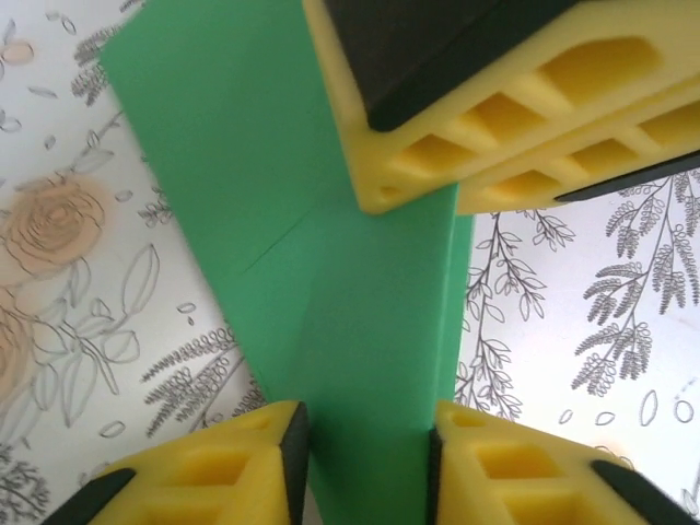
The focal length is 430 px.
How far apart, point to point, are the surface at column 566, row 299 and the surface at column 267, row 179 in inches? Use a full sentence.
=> The distance of the surface at column 566, row 299 from the surface at column 267, row 179 is about 3.9 in.
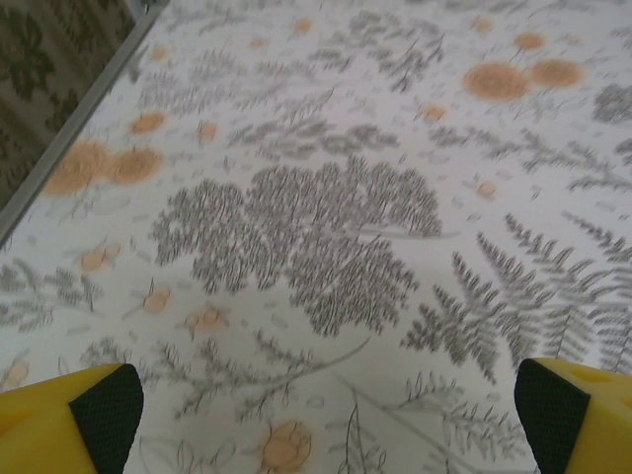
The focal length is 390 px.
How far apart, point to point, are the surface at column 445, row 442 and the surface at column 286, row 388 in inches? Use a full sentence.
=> The distance of the surface at column 445, row 442 from the surface at column 286, row 388 is about 2.6 in.
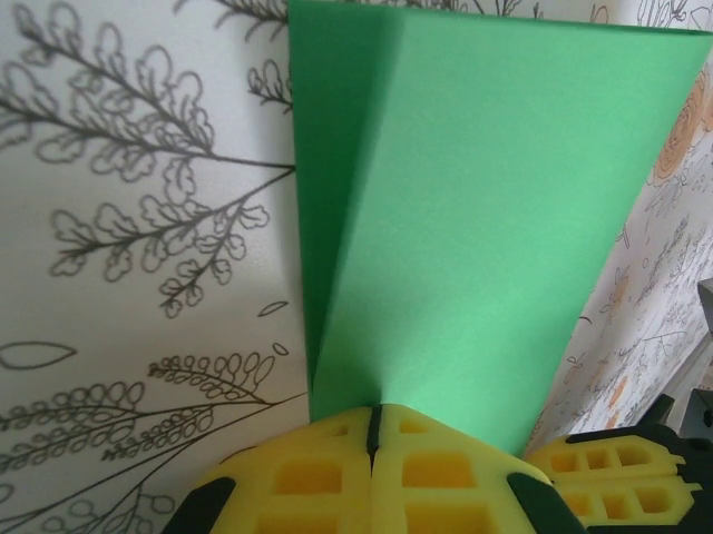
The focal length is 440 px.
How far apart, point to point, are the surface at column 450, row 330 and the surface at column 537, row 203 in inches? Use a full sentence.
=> The distance of the surface at column 450, row 330 from the surface at column 537, row 203 is about 1.4 in.
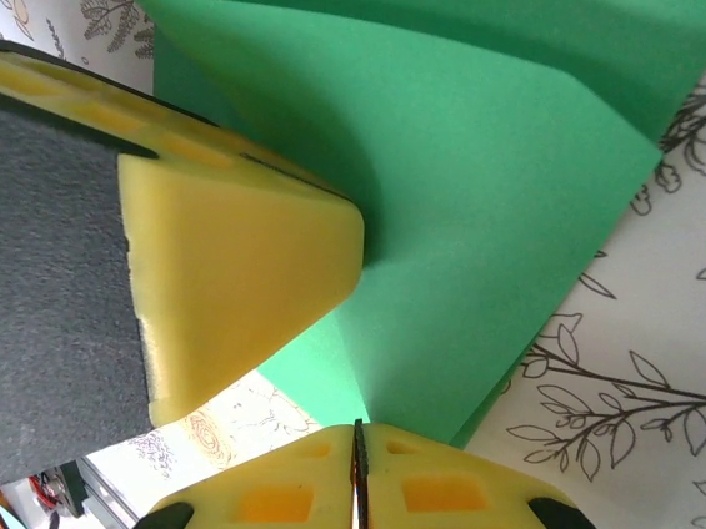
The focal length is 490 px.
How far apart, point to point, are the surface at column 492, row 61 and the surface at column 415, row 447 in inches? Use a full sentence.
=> The distance of the surface at column 492, row 61 from the surface at column 415, row 447 is about 2.3 in.
